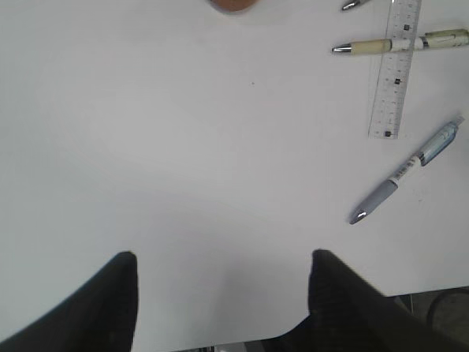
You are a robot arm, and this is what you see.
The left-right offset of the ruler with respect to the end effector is 0.166 meters right.
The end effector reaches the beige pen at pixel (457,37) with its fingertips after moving 0.224 meters right, 0.063 meters up and 0.295 meters forward.
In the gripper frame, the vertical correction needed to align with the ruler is 0.023 meters up.
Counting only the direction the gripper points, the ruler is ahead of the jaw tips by 0.281 meters.
